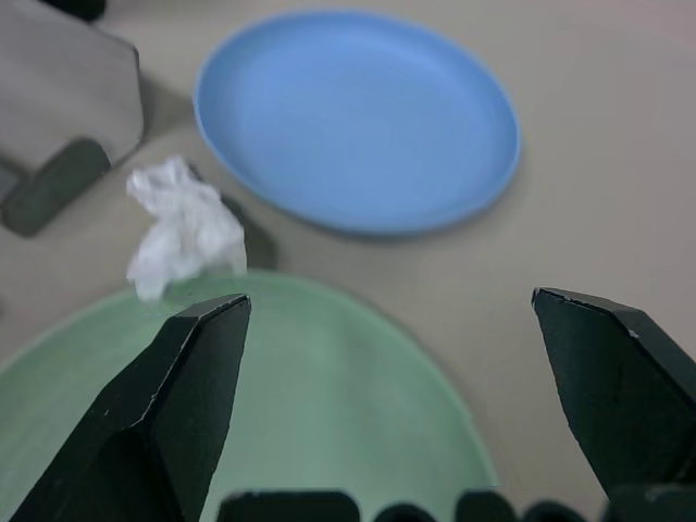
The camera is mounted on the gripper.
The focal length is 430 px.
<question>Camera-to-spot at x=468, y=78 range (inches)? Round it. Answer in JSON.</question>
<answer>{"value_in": 11}</answer>
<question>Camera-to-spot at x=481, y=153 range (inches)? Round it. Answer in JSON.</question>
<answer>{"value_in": 10}</answer>
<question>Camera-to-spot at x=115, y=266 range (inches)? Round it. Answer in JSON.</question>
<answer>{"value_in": 7}</answer>
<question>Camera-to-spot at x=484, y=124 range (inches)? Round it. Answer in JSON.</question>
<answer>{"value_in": 11}</answer>
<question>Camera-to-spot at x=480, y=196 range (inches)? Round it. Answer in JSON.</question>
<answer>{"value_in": 9}</answer>
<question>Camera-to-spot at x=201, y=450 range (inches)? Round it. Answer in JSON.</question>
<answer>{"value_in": 3}</answer>
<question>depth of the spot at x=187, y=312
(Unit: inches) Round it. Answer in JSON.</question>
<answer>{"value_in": 3}</answer>
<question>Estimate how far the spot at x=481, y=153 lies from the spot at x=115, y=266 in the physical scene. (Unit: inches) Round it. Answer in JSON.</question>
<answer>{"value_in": 8}</answer>
